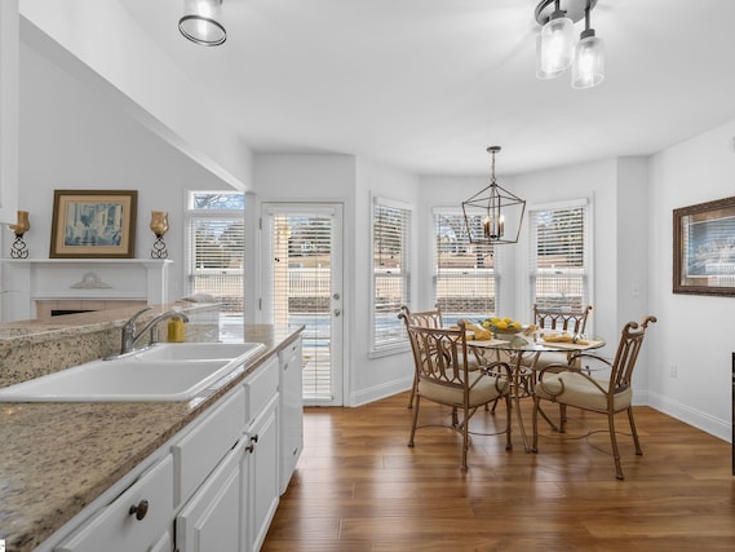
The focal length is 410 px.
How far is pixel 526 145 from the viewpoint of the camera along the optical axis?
3.83 m

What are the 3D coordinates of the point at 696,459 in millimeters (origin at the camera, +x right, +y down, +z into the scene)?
(2355, 1309, 2840)

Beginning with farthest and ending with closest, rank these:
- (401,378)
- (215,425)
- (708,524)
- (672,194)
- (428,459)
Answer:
(401,378) → (672,194) → (428,459) → (708,524) → (215,425)

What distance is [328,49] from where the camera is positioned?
2.25m

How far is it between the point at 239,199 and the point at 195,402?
4.25 metres

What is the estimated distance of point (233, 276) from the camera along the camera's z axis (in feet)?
16.5

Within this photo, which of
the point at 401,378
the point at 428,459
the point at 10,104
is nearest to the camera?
the point at 10,104

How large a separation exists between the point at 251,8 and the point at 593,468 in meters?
3.36

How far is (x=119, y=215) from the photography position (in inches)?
197

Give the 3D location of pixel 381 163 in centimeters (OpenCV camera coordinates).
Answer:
(16, -123, 445)

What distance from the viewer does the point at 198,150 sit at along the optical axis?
2.77 metres

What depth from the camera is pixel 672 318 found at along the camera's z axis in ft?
12.3

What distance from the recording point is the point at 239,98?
2.89m

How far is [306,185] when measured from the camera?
164 inches

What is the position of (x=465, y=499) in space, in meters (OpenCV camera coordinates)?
(0.58, 1.31, 2.37)

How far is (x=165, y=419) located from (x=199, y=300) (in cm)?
218

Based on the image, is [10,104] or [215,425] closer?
[10,104]

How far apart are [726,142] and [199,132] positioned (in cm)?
406

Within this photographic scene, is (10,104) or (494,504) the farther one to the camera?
(494,504)

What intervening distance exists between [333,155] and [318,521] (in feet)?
10.5

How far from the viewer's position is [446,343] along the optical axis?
11.2 feet

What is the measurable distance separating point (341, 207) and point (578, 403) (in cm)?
271

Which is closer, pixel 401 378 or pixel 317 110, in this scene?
pixel 317 110
